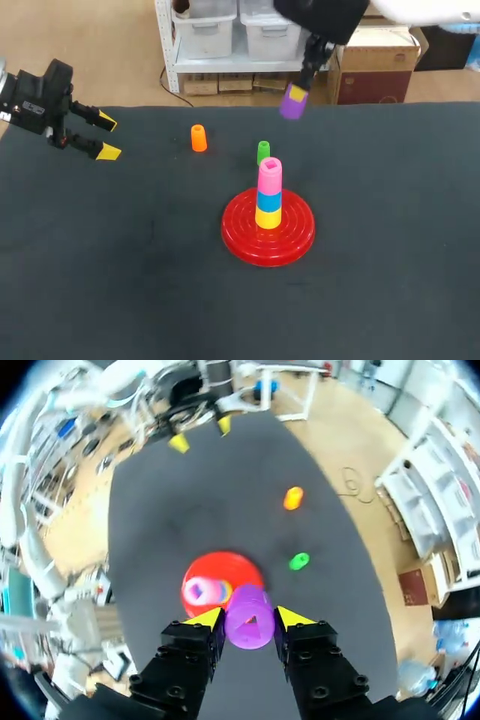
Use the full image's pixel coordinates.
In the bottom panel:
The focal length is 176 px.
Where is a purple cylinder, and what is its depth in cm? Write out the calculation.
Position in the image: (249, 612)
Endpoints: (225, 616), (274, 616)
Apparent size = 274 − 225 = 49 px
Real size ≈ 3.1 cm
Distance = focal length × real size ÷ apparent size = 176 × 3.1 ÷ 49 = 11.1 cm
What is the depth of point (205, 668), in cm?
6.0
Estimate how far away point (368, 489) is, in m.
1.31
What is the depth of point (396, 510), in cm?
123.6
